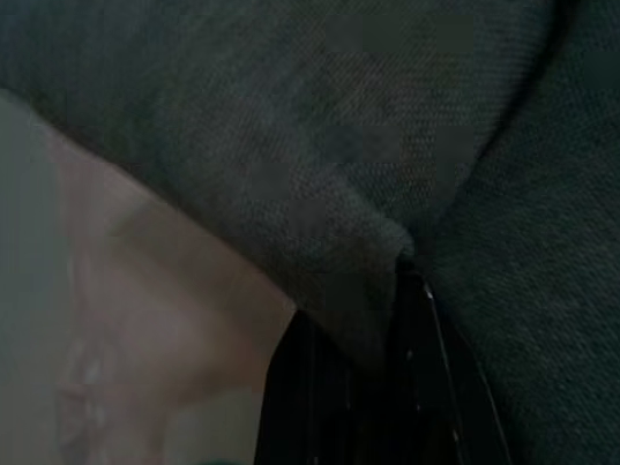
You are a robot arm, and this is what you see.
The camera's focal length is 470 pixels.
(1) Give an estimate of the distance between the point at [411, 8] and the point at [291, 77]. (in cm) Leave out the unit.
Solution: 2.4
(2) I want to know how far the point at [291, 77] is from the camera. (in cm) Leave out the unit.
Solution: 7.3
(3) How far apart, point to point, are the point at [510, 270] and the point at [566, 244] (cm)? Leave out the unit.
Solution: 1.0
